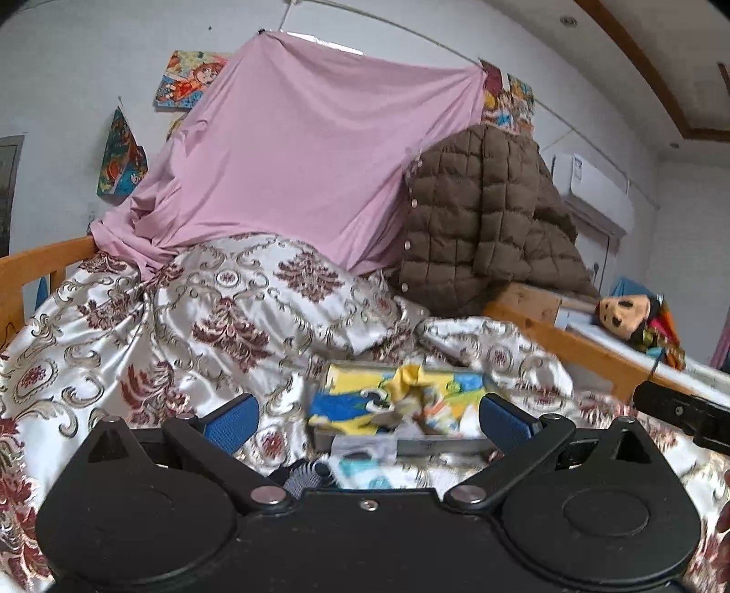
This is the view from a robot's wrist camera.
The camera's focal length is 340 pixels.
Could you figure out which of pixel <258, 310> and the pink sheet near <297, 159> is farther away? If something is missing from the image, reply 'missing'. pink sheet near <297, 159>
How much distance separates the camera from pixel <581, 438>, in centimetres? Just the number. 8.0
